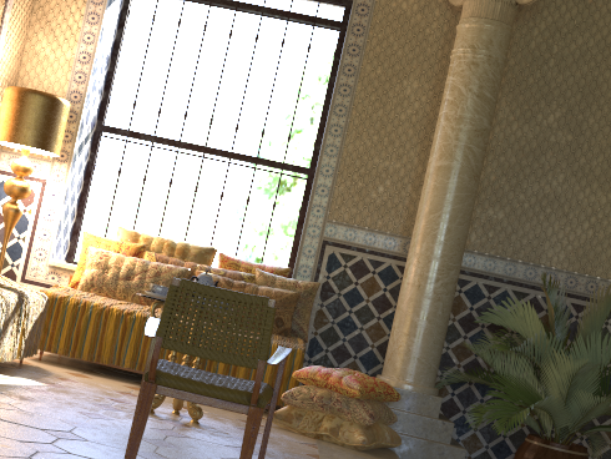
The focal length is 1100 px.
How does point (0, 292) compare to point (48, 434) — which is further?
point (0, 292)

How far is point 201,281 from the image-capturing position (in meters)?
9.47

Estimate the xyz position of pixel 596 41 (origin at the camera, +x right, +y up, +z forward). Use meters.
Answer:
(3.26, 2.11, 12.94)

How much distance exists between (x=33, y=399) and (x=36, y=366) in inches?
92.1

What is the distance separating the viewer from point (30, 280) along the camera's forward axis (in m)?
12.7

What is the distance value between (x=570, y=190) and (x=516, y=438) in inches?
112

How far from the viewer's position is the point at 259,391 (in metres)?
6.56

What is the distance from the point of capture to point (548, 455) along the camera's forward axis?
36.5 feet

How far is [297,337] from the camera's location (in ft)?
39.8

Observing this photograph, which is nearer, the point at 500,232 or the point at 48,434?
the point at 48,434

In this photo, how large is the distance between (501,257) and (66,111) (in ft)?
16.9

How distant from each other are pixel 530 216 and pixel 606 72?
182cm

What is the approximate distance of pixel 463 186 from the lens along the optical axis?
11.9 meters

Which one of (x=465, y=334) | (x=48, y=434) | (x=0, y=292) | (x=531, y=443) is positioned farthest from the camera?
(x=465, y=334)

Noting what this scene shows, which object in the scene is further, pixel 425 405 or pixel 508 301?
pixel 508 301

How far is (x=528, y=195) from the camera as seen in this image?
42.1ft

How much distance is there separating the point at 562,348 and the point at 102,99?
6.27 meters

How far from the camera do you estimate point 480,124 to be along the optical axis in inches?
471

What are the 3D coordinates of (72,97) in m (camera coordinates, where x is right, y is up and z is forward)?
(-2.72, 1.55, 12.79)

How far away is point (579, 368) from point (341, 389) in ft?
8.30

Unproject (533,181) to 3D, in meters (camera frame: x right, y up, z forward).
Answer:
(2.55, 0.54, 12.83)

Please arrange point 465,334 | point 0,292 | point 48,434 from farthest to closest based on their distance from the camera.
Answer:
point 465,334 → point 0,292 → point 48,434

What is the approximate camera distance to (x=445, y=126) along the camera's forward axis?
1200 centimetres
